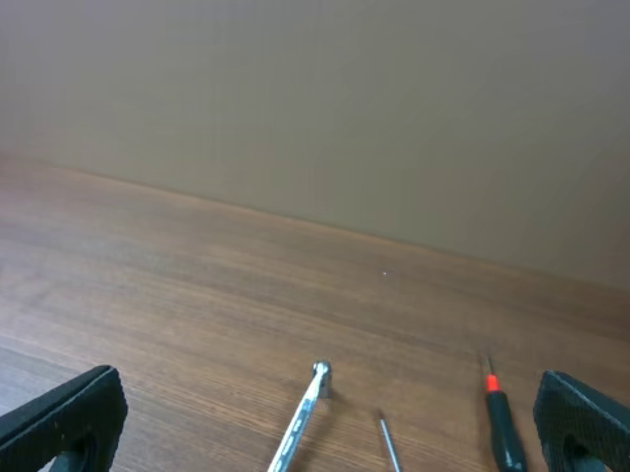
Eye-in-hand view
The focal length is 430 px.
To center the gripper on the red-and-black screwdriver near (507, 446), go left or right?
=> Right.
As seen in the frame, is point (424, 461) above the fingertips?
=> No.
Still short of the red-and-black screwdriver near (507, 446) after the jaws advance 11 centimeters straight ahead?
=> Yes.
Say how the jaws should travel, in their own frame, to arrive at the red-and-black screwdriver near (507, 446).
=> Right: 12.7 centimeters / down: 19.3 centimeters / forward: 14.2 centimeters.
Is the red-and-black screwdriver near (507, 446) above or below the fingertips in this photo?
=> Below.
